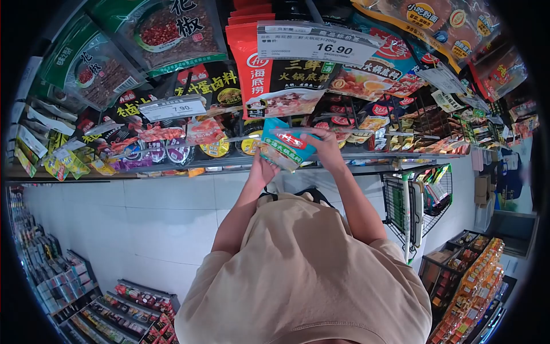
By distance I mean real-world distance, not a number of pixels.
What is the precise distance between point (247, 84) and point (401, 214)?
46.07 inches

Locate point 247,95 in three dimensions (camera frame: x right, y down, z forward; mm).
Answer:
(-45, -118, 252)

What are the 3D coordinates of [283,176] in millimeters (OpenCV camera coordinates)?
(63, 42, 1511)

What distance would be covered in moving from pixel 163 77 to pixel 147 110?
0.372 feet

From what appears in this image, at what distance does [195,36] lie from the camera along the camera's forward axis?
0.14 meters

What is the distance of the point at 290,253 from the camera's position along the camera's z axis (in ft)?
0.90

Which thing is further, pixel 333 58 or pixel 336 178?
pixel 336 178

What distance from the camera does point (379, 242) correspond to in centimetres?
34.4

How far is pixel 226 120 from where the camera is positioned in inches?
29.12

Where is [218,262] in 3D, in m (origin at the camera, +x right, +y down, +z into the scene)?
(-0.123, 0.191, 0.325)

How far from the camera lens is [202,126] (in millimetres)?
584

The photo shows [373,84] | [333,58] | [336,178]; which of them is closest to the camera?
[333,58]

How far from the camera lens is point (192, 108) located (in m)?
0.21

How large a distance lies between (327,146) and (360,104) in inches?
8.47

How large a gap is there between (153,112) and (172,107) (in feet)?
0.12

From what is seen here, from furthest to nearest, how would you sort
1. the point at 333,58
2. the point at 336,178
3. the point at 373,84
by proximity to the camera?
1. the point at 336,178
2. the point at 373,84
3. the point at 333,58

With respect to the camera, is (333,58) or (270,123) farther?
(270,123)

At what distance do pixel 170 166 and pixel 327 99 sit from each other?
85.7 cm

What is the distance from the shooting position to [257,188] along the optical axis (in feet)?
1.89

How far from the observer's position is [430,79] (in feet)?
0.42

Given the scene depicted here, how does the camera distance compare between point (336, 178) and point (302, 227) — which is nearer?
point (302, 227)

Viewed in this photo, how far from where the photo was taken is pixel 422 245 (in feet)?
5.64

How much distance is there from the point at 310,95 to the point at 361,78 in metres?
0.14
